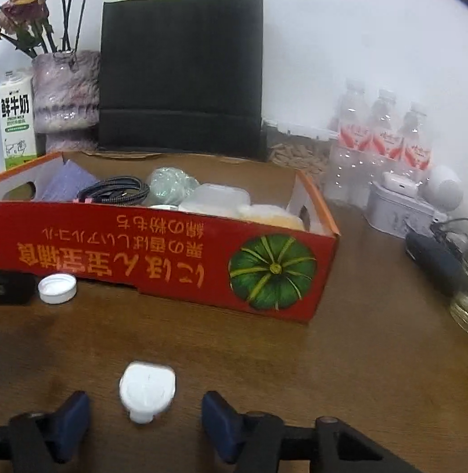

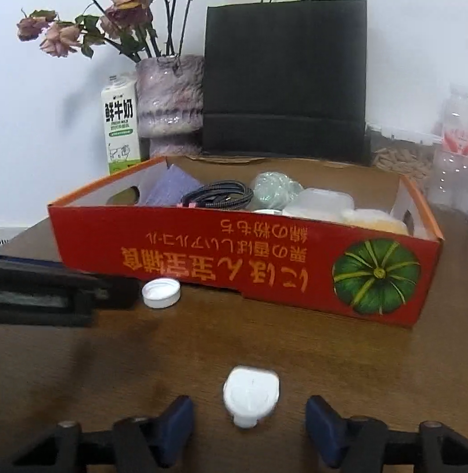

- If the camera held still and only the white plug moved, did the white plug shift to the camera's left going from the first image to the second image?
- no
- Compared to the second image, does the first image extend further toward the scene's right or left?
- right
